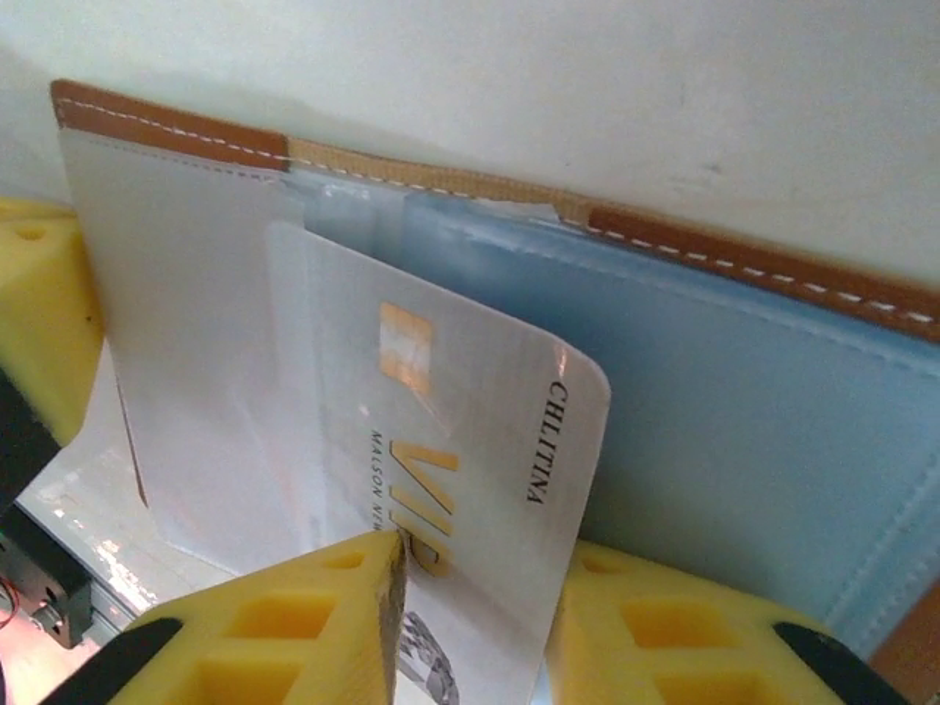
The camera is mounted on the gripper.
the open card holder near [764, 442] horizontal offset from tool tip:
0.034 meters to the right
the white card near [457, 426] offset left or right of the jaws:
0.003 meters to the left
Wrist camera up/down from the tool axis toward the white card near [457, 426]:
up
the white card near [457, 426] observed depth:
0.077 meters
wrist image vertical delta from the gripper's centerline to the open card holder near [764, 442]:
0.032 meters up
